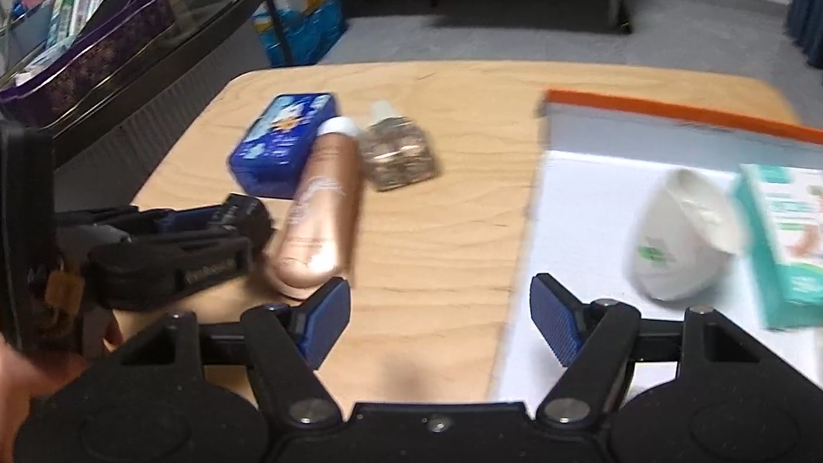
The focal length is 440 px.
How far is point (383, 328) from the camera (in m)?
0.211
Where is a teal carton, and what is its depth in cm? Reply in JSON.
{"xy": [806, 253], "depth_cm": 16.4}
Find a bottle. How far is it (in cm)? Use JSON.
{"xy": [318, 239], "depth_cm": 23.8}
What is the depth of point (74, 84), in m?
0.328
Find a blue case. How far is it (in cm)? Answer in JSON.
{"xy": [268, 160], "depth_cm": 26.8}
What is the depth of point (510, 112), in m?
0.325
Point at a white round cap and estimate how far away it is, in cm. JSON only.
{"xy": [343, 125], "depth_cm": 28.5}
